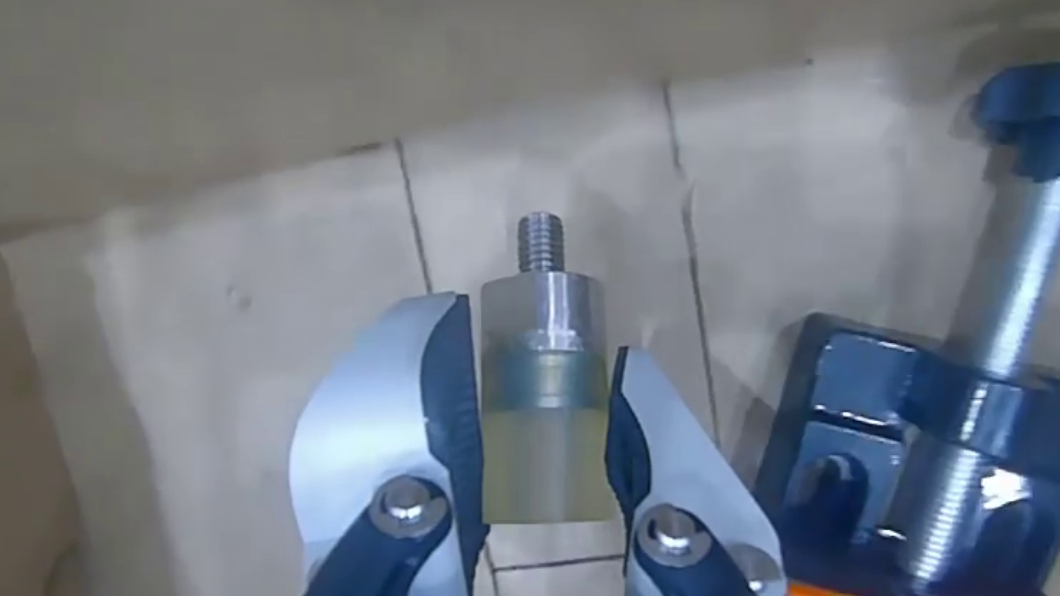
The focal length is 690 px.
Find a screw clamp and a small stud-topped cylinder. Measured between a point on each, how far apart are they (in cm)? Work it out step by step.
Screw clamp: pixel (938, 477), depth ≈ 13.1 cm
Small stud-topped cylinder: pixel (543, 394), depth ≈ 12.0 cm
Gap across the image ≈ 7.8 cm
Depth gap = 13.1 − 12.0 = 1.1 cm
Total distance = √(gap across the image² + depth gap²) = √(7.8² + 1.1²) = 7.9 cm
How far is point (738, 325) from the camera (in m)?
0.157
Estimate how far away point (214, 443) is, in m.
0.180
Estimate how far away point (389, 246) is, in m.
0.164
